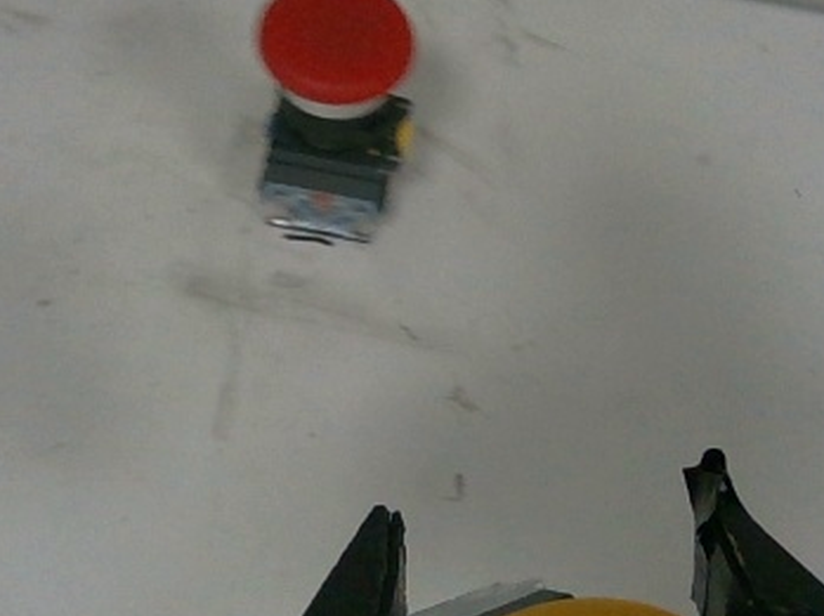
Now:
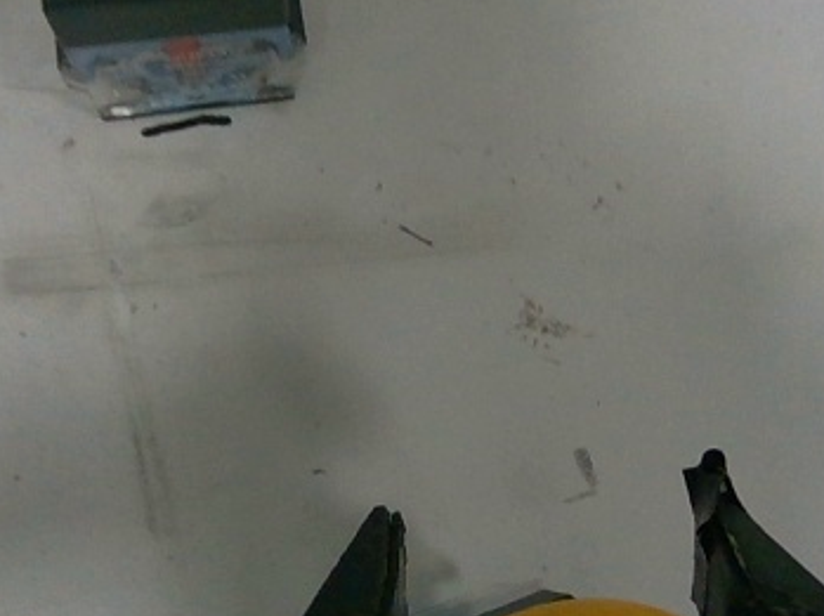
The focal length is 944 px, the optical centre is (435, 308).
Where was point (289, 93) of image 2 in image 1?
[367, 239]
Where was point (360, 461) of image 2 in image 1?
[337, 437]
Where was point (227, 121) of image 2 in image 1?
[330, 244]
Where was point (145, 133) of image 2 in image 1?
[285, 236]
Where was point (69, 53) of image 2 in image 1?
[266, 184]
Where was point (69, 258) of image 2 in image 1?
[224, 286]
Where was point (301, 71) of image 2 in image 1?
[376, 230]
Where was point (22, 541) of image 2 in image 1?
[148, 416]
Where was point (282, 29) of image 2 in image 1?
[373, 204]
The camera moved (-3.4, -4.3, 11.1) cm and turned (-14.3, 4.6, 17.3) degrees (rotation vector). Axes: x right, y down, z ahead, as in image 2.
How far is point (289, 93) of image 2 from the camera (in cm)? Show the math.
Same point in image 1: (367, 239)
Lens distortion: small
Without the rotation = (367, 239) rotated by (14.3, -4.6, -17.3) degrees = (230, 31)
Parallax in y = 31 - 93 = -62 px
Pixels from centre = 31 - 308 = -277 px
Depth = (focal length × move down - pixels from centre × move ahead) / parallax = (944 × (-4.3) - (-277) × 11.1) / (-62) = (-4059.2 - (-3074.7)) / (-62) = -984.5 / (-62) = 15.9 cm
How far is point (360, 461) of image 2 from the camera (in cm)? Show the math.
Same point in image 1: (337, 437)
Lens distortion: small
Without the rotation = (337, 437) rotated by (14.3, -4.6, -17.3) degrees = (269, 239)
Parallax in y = 239 - 461 = -222 px
Pixels from centre = 239 - 308 = -69 px
Depth = (focal length × move down - pixels from centre × move ahead) / parallax = (944 × (-4.3) - (-69) × 11.1) / (-222) = (-4059.2 - (-765.9)) / (-222) = -3293.3 / (-222) = 14.8 cm
